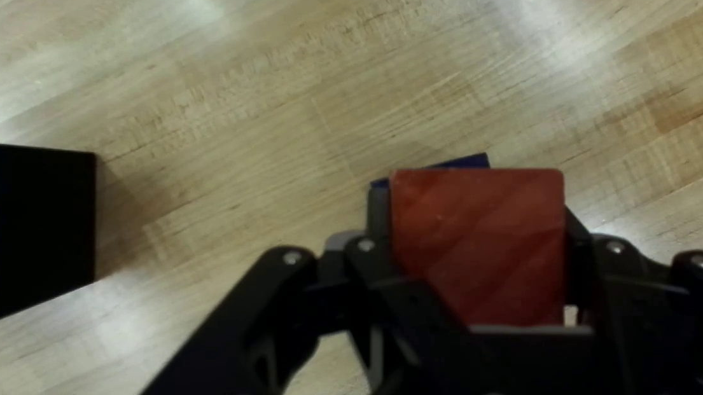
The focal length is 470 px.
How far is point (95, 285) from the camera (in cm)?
23.8
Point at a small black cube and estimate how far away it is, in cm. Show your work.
Position in the image: (32, 182)
Opposite edges: (34, 148), (34, 304)
Span in pixels = 304 - 148 = 156 px
True span ≈ 6.5 cm
Depth = focal length · true span / span in pixels = 470 · 6.5 / 156 = 19.6 cm
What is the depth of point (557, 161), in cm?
24.4
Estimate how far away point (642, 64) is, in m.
0.245
